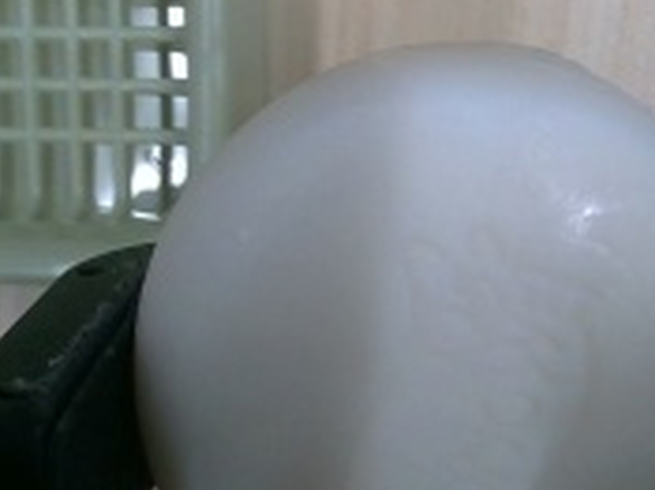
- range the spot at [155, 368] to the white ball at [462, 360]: 30 millimetres
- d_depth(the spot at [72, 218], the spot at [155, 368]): 82 millimetres
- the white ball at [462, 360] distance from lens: 73 millimetres
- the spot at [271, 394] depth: 76 millimetres
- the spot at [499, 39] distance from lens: 167 millimetres
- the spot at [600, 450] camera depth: 73 millimetres
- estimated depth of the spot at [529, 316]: 71 millimetres
